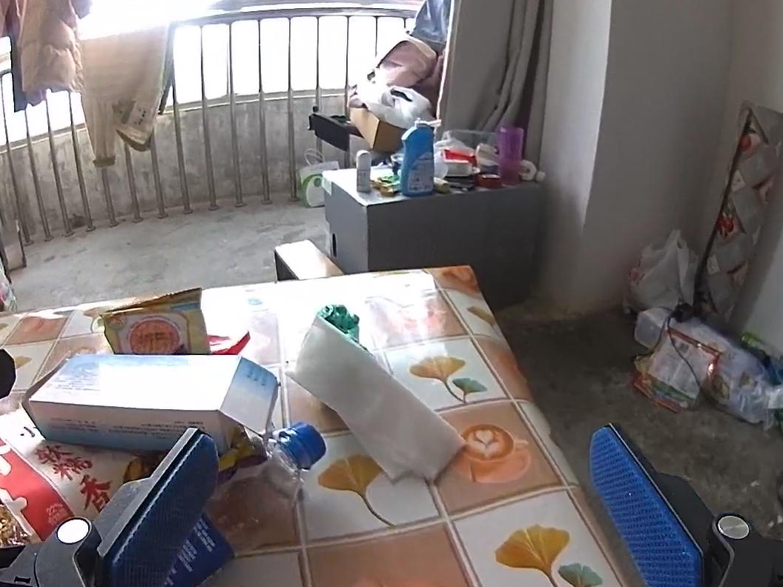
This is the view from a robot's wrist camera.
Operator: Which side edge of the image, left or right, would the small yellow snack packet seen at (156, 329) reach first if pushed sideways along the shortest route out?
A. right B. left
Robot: B
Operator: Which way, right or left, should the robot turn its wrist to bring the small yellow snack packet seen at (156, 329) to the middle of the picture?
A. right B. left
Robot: B
